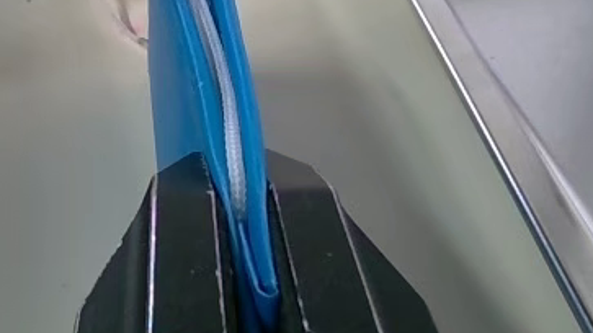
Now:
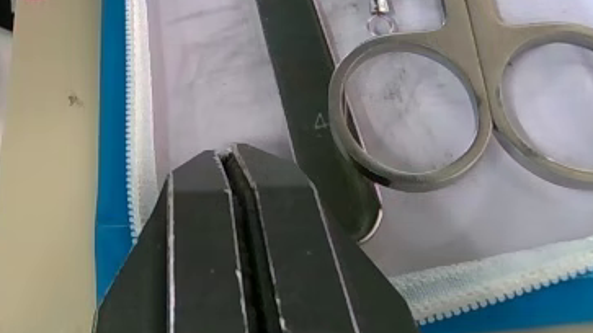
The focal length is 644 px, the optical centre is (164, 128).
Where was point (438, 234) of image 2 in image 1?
out of view
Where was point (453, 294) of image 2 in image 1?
out of view
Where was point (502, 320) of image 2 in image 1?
out of view
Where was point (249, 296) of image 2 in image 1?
on the gripper
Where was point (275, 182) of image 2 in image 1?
on the gripper
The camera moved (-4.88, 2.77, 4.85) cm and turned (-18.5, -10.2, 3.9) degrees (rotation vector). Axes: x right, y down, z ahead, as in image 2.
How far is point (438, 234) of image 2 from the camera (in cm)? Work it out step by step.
Same point in image 1: out of view, so can't triangulate
Depth ≈ 9.1 cm
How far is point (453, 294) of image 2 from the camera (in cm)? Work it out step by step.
Same point in image 1: out of view, so can't triangulate
Depth ≈ 8.5 cm
